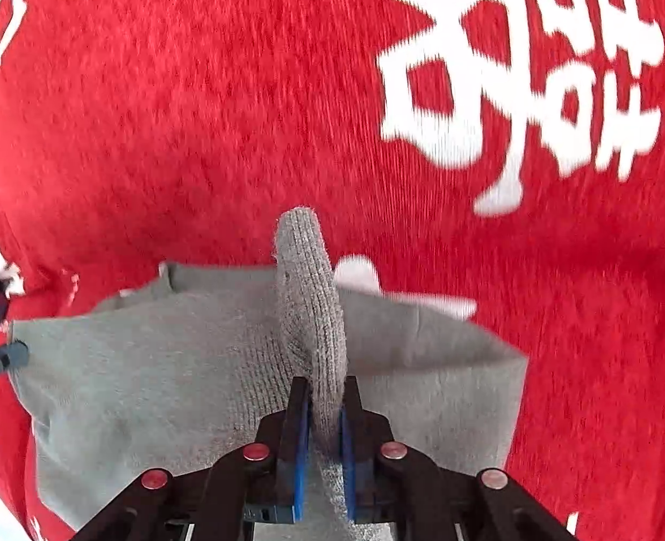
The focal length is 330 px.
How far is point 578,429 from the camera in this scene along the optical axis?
0.164 m

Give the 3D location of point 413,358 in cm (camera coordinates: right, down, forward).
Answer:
(5.1, 5.4, 19.7)

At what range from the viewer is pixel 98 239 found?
287 mm

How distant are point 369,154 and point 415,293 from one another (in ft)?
0.390

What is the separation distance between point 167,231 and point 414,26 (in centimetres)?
24.1

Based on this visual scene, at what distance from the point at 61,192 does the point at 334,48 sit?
267 mm

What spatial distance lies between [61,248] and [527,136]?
47.1cm

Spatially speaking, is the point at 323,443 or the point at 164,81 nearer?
the point at 323,443

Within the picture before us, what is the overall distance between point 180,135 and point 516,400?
0.840 ft

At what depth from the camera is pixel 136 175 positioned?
20.2 cm

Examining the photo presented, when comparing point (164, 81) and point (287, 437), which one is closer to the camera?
point (287, 437)

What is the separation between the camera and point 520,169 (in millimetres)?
159

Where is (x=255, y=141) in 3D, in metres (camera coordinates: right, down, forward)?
(-0.043, -0.073, 0.175)

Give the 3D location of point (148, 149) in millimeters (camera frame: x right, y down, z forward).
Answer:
(-118, -81, 182)

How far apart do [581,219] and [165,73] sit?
0.868 ft

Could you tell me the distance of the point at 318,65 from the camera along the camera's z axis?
0.138 meters

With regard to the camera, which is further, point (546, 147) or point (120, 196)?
point (120, 196)

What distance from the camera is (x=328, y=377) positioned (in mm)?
112

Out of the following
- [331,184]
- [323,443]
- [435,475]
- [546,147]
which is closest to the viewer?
[435,475]

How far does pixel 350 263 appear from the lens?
0.258 meters

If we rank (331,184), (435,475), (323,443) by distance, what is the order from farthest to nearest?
(331,184)
(323,443)
(435,475)

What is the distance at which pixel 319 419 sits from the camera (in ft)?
0.355

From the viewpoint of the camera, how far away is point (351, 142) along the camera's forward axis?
0.169 meters
